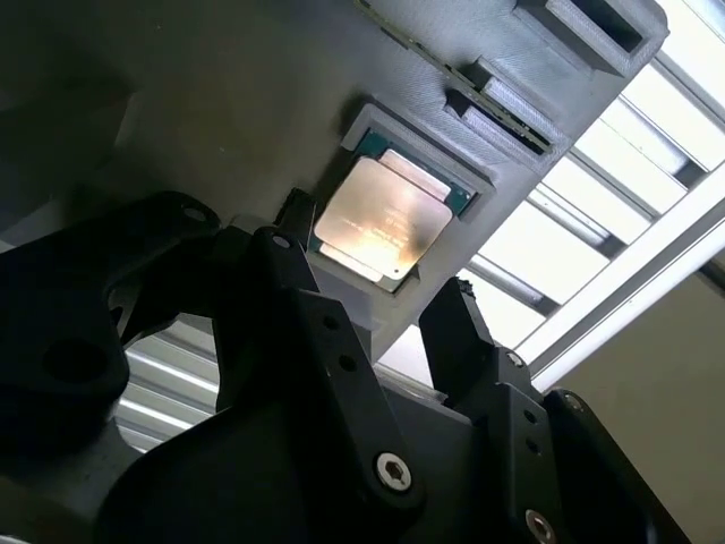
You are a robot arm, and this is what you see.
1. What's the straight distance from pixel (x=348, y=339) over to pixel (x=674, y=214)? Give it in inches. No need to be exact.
about 7 in
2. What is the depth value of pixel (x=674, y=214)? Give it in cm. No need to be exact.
about 19 cm
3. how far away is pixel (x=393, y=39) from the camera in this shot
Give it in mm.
about 147 mm
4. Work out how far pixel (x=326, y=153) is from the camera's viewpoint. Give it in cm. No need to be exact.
about 17 cm
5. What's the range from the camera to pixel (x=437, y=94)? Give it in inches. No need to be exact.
about 6 in
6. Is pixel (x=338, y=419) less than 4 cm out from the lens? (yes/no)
no
